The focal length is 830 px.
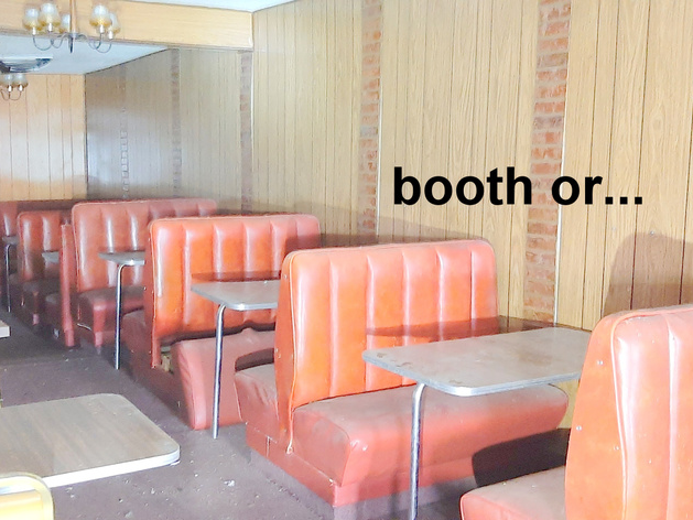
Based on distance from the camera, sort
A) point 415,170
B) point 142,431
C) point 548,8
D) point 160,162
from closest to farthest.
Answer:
point 142,431 → point 548,8 → point 415,170 → point 160,162

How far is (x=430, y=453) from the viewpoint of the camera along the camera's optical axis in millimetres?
2993

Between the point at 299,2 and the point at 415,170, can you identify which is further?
the point at 299,2

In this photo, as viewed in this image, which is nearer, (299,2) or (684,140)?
(684,140)

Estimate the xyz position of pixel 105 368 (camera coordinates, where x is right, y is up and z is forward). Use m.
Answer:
(-1.55, -0.70, 5.30)

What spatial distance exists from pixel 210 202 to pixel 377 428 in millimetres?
3704

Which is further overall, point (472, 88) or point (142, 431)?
point (472, 88)

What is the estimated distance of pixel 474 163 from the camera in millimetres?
4182

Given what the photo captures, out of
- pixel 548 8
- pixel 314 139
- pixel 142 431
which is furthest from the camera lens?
pixel 314 139

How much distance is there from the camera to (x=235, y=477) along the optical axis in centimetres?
353

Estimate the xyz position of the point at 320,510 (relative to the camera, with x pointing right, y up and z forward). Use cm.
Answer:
(-10, -97, 321)

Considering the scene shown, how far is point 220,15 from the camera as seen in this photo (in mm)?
6041

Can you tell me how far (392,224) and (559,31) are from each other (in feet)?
4.93

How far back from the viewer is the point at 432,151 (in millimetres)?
4449

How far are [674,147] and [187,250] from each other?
7.82ft

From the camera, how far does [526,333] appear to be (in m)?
3.17

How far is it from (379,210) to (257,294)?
4.38ft

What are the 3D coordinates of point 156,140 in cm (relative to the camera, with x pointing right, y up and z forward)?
(-176, 111, 765)

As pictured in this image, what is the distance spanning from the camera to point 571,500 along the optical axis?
2069mm

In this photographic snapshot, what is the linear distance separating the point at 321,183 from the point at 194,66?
2.16 meters

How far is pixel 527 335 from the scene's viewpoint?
312cm

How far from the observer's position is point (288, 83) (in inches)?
226

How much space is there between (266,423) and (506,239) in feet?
4.86
